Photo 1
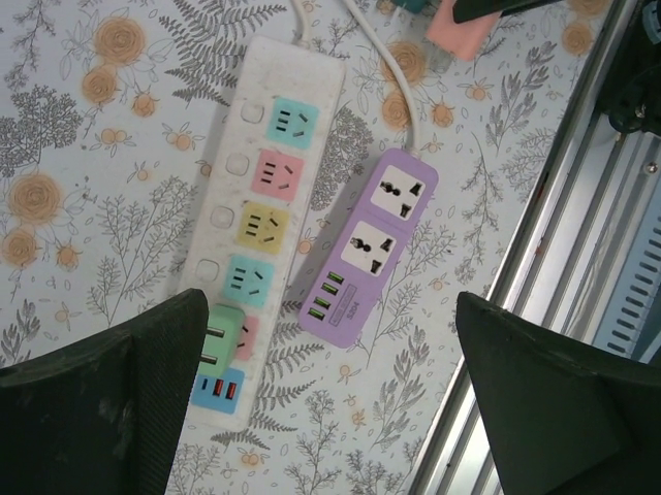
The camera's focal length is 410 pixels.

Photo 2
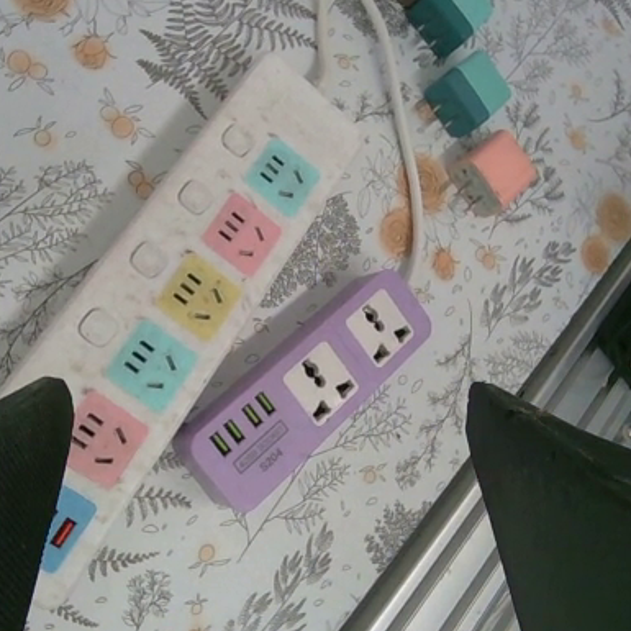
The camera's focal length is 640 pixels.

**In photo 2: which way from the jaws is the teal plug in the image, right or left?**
right

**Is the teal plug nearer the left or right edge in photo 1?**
left

